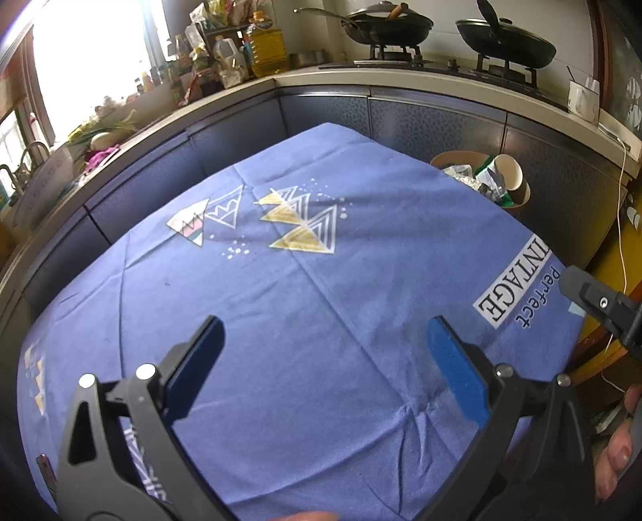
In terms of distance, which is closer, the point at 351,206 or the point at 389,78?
the point at 351,206

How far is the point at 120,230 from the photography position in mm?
538

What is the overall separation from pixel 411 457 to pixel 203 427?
17.8 centimetres

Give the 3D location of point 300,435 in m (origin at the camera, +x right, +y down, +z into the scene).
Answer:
(-0.020, 0.145, 0.159)

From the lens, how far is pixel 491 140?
1.440ft

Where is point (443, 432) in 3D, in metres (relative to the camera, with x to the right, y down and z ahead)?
(0.095, 0.143, 0.144)

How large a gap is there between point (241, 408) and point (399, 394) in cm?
13.4

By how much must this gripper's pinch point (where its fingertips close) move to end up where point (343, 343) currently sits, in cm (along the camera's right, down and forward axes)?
(1.6, 4.3, 7.7)

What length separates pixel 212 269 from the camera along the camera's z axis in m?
0.282

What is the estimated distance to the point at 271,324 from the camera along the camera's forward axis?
0.227 m

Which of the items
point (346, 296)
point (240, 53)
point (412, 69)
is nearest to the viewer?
point (346, 296)

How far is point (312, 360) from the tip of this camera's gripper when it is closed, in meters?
0.091

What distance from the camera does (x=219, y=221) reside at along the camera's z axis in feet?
1.073

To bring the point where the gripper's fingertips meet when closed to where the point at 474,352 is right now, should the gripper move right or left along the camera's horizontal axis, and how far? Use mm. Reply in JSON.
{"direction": "right", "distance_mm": 55}

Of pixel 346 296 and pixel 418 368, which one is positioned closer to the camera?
pixel 418 368

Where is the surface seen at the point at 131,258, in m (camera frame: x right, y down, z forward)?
(-0.331, 0.006, 0.328)

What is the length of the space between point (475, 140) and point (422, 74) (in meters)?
0.203

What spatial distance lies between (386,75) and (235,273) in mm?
575

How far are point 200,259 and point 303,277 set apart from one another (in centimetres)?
14.8

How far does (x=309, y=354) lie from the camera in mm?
204

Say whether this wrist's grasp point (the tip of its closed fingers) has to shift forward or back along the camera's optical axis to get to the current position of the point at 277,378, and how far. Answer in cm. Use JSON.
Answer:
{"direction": "forward", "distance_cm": 6.2}

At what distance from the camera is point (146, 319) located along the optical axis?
0.799ft

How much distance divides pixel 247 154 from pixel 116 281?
644 mm

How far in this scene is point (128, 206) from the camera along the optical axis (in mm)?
539

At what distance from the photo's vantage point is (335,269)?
0.258m

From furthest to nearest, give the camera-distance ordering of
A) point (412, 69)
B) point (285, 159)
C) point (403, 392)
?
point (412, 69)
point (285, 159)
point (403, 392)
